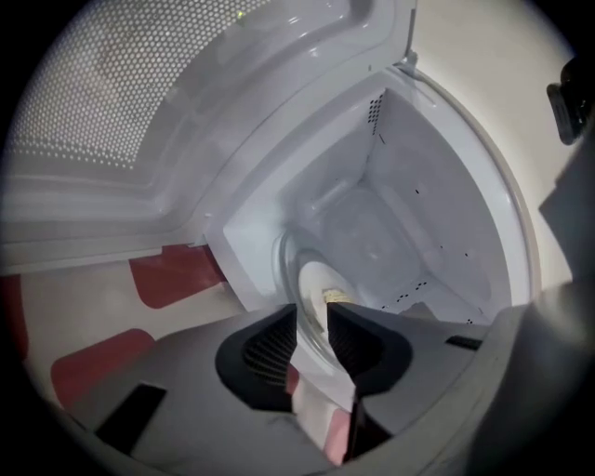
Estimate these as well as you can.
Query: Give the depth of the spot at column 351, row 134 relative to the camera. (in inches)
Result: 4 in, roughly.
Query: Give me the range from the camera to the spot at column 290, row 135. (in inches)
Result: About 3 in.
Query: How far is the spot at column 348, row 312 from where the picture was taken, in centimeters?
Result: I'd estimate 8 cm.
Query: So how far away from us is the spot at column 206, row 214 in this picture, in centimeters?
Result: The spot at column 206, row 214 sits about 9 cm away.
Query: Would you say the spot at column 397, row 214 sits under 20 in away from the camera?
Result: yes
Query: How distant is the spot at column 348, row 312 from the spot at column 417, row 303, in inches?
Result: My estimate is 11 in.
